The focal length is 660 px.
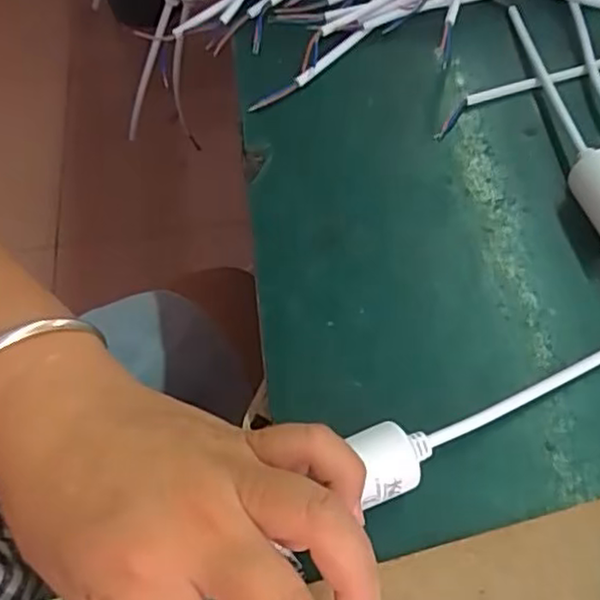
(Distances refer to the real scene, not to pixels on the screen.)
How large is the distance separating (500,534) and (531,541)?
1.2cm

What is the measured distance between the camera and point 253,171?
14.26 inches

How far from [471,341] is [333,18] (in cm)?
22.3

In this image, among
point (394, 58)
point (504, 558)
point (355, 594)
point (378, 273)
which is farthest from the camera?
point (394, 58)

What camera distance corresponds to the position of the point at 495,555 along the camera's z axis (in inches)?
9.41

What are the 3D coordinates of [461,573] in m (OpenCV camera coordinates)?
(0.061, 0.104, 0.237)

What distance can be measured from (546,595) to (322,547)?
9.9 cm

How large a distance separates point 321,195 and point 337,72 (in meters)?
0.10

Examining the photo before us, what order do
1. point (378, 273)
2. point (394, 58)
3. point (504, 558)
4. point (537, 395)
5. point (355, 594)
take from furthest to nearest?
point (394, 58)
point (378, 273)
point (537, 395)
point (504, 558)
point (355, 594)

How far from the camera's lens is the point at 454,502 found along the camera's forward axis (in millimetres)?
252

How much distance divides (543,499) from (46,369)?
19.3 centimetres

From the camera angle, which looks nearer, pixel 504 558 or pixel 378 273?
pixel 504 558

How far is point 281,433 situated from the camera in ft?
0.73

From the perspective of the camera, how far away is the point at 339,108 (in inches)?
15.20

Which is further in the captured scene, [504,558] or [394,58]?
[394,58]

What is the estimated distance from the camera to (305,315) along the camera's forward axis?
0.31m

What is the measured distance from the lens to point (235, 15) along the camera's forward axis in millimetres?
429

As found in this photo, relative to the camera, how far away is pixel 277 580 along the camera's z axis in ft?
0.60

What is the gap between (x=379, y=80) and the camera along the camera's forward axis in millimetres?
399

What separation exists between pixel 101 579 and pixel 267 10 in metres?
0.34

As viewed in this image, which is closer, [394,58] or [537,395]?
[537,395]

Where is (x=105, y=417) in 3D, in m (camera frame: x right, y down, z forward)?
(-0.062, 0.039, 0.216)

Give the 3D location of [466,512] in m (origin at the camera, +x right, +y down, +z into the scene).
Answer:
(0.067, 0.085, 0.251)
